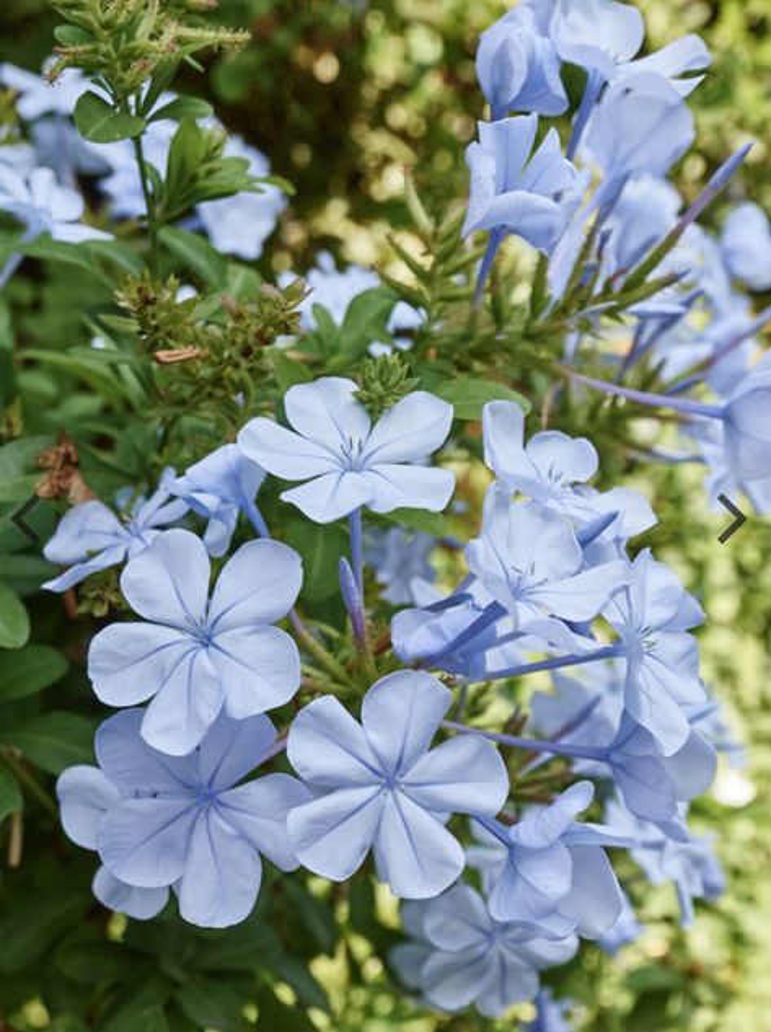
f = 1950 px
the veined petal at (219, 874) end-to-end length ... 20 millimetres
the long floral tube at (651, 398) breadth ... 2 millimetres
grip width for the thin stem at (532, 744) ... 2 millimetres
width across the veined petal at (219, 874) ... 13 millimetres
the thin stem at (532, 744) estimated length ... 31 millimetres
